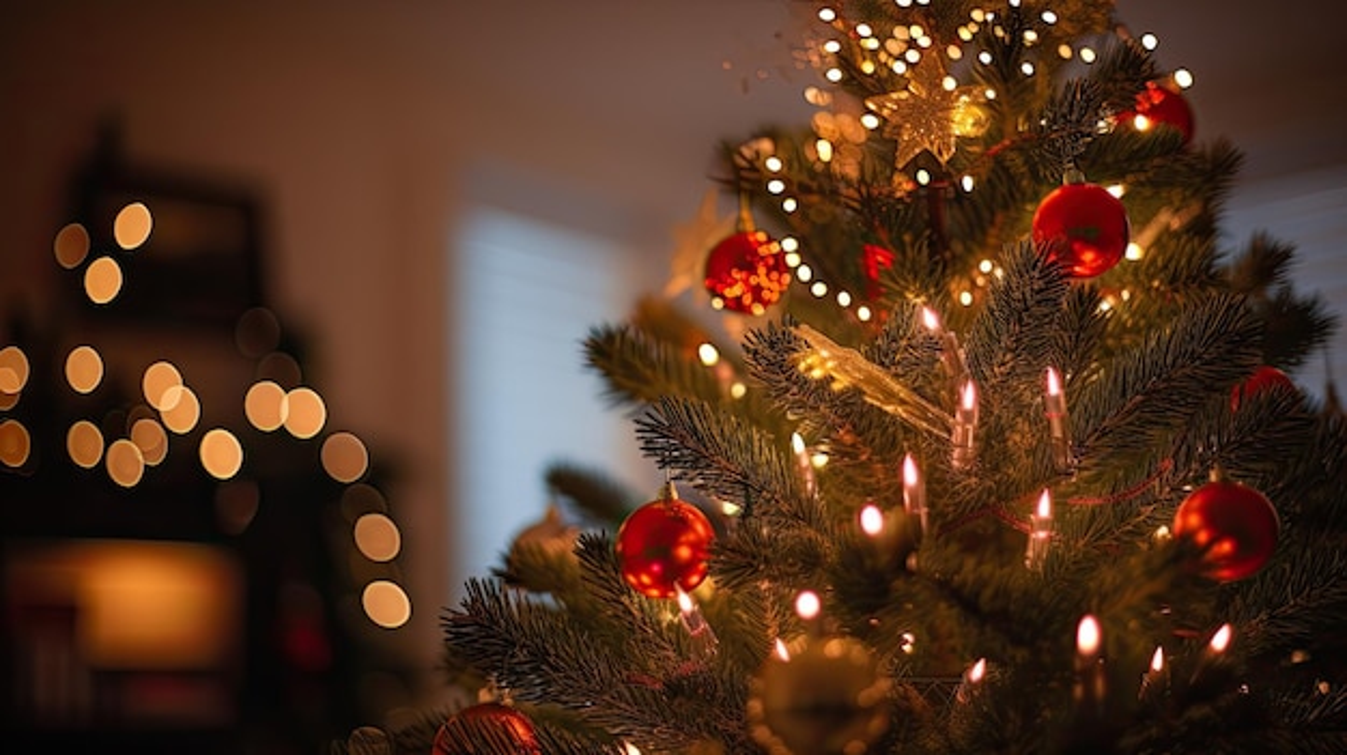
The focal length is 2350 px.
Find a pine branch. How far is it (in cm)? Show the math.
Pixel: (1165, 381)
Edges: (1081, 450), (1249, 312)
Span in pixels = √((1249 - 1081)² + (450 - 312)²) = 217 px
True span ≈ 13.0 cm
Depth = focal length × true span / span in pixels = 2350 × 13.0 / 217 = 140.8 cm
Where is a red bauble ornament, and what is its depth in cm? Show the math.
Pixel: (665, 547)
Edges: (644, 594), (685, 502)
Span in pixels = √((685 - 644)² + (594 - 502)²) = 101 px
True span ≈ 6.3 cm
Depth = focal length × true span / span in pixels = 2350 × 6.3 / 101 = 146.6 cm
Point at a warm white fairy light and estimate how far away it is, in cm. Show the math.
Pixel: (1057, 420)
Edges: (1051, 368), (1064, 469)
Span in pixels = √((1064 - 1051)² + (469 - 368)²) = 102 px
True span ≈ 6.1 cm
Depth = focal length × true span / span in pixels = 2350 × 6.1 / 102 = 140.5 cm
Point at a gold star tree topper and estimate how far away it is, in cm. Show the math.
Pixel: (930, 112)
Edges: (885, 121), (980, 104)
Span in pixels = √((980 - 885)² + (121 - 104)²) = 97 px
True span ≈ 6.3 cm
Depth = focal length × true span / span in pixels = 2350 × 6.3 / 97 = 152.6 cm
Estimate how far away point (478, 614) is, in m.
1.43
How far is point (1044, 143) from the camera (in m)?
1.52
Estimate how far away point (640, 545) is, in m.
1.46
